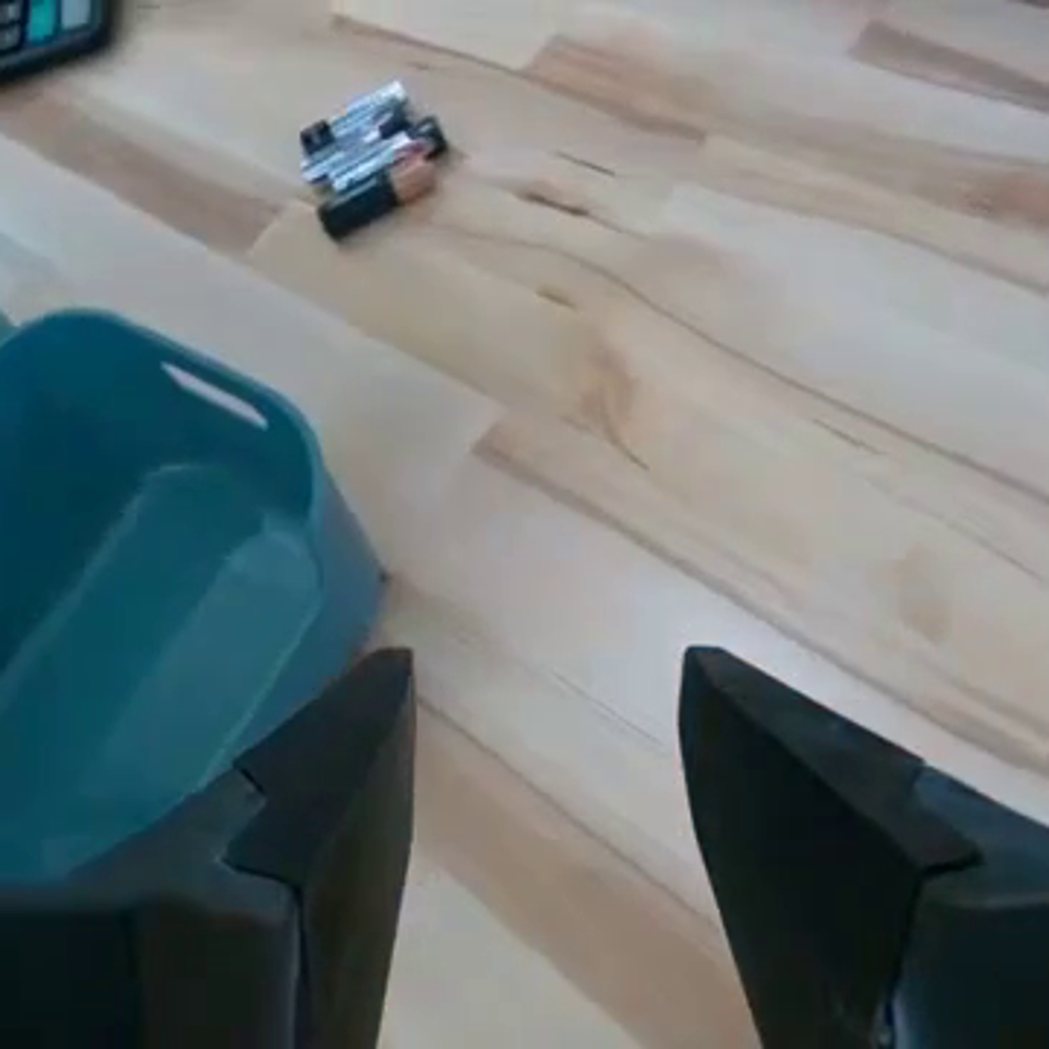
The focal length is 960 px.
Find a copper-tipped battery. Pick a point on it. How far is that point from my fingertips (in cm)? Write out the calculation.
Where the fingertips would meet: at (544, 697), depth ~ 10.9 cm
Copper-tipped battery: at (397, 187), depth ~ 38.2 cm
Ahead = object depth - fingertip depth = 38.2 - 10.9 = 27.3 cm
Right of the fingertips ~ -3.2 cm
Down from the fingertips ~ -15.8 cm
Distance = sqrt(ahead**2 + right**2 + down**2) = sqrt(27.3**2 + (-3.2)**2 + (-15.8)**2) = 31.7 cm
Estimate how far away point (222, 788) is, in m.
0.073
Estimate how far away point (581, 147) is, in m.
0.372
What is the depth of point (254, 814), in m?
0.068
